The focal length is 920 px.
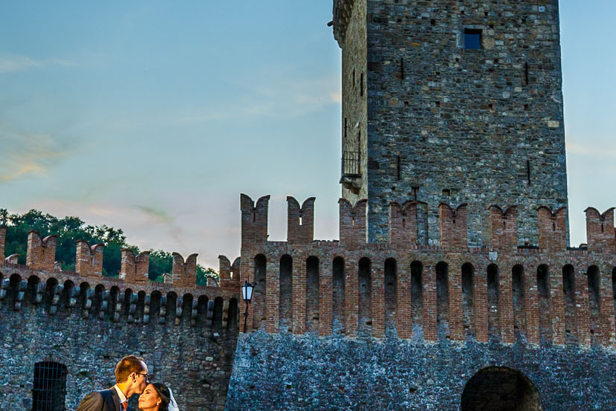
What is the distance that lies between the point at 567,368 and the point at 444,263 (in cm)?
473

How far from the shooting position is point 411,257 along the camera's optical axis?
26.7 metres

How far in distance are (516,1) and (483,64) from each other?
2.78 metres

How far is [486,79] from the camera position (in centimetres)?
3152

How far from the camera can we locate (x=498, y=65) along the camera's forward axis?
31691mm

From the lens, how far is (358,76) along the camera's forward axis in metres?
33.0

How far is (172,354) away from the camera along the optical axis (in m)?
29.0

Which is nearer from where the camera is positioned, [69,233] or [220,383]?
[220,383]

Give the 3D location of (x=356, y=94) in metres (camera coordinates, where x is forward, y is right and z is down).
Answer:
(33.26, 1.79, -3.96)

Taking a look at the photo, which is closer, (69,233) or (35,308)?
(35,308)

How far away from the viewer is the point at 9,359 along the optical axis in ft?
89.5

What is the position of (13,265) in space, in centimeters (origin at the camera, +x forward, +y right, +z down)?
(2763, -846, 179)

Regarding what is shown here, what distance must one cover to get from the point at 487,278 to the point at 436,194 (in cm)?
425

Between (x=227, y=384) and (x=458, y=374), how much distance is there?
7.34 meters

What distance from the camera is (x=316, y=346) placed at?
25.6 meters

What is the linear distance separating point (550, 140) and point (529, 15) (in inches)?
186

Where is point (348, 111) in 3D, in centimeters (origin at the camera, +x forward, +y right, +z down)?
(3490, 160, -354)

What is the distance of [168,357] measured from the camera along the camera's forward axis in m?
28.9

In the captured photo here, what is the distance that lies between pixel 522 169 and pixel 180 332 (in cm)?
1244

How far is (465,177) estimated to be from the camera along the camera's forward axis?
30268 mm
